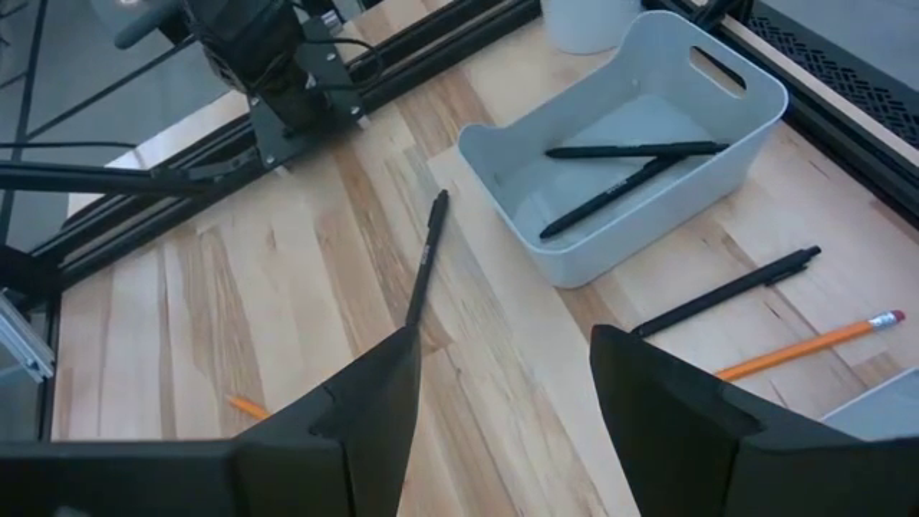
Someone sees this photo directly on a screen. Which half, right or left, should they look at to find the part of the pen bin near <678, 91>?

right

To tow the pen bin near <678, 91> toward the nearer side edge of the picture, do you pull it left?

no

